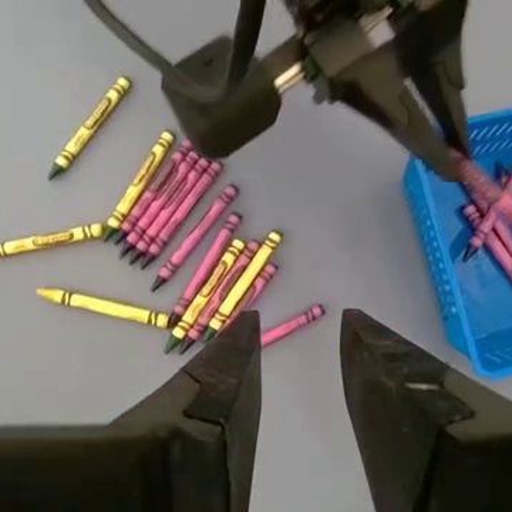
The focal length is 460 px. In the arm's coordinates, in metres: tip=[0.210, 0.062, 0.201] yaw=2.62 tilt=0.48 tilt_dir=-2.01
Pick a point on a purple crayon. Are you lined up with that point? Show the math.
Purple crayon: pixel (309, 317)
Where the gripper would land: (290, 316)
Gap right in the picture ≈ 0.012 m
Gap up in the picture ≈ -0.001 m
Picture right, in the arm's axes = (cos(yaw), sin(yaw)) = (cos(2.62), sin(2.62)) = (-0.867, 0.498)
Picture up, in the arm's axes = (-sin(yaw), cos(yaw)) = (-0.498, -0.867)
Move = gap right · picture right + gap up · picture up = 0.012 · (-0.867, 0.498) + (-0.001) · (-0.498, -0.867) = (-0.010, 0.007) m
Goal = tip + move = (0.210, 0.062) + (-0.010, 0.007) = (0.200, 0.069) m
Distance to move = √((-0.010)² + 0.007²) = 0.012 m
Lined up (within 0.02 m)? 0.012 < 0.02, so yes
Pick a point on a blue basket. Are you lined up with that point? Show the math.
Blue basket: pixel (511, 339)
Where the gripper would land: (290, 316)
Gap right in the picture ≈ 0.144 m
Gap up in the picture ≈ -0.014 m
Picture right, in the arm's axes = (cos(yaw), sin(yaw)) = (cos(2.62), sin(2.62)) = (-0.867, 0.498)
Picture up, in the arm's axes = (-sin(yaw), cos(yaw)) = (-0.498, -0.867)
Move = gap right · picture right + gap up · picture up = 0.144 · (-0.867, 0.498) + (-0.014) · (-0.498, -0.867) = (-0.118, 0.084) m
Goal = tip + move = (0.210, 0.062) + (-0.118, 0.084) = (0.092, 0.146) m
Distance to move = √((-0.118)² + 0.084²) = 0.145 m
Lined up (within 0.02 m)? 0.145 ≥ 0.02, so no
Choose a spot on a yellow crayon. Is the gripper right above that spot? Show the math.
Yellow crayon: pixel (118, 90)
Where the gripper would land: (290, 316)
Gap right in the picture ≈ -0.123 m
Gap up in the picture ≈ 0.159 m
Picture right, in the arm's axes = (cos(yaw), sin(yaw)) = (cos(2.62), sin(2.62)) = (-0.867, 0.498)
Picture up, in the arm's axes = (-sin(yaw), cos(yaw)) = (-0.498, -0.867)
Move = gap right · picture right + gap up · picture up = -0.123 · (-0.867, 0.498) + 0.159 · (-0.498, -0.867) = (0.027, -0.199) m
Goal = tip + move = (0.210, 0.062) + (0.027, -0.199) = (0.237, -0.137) m
Distance to move = √(0.027² + (-0.199)²) = 0.201 m
Lined up (within 0.02 m)? 0.201 ≥ 0.02, so no
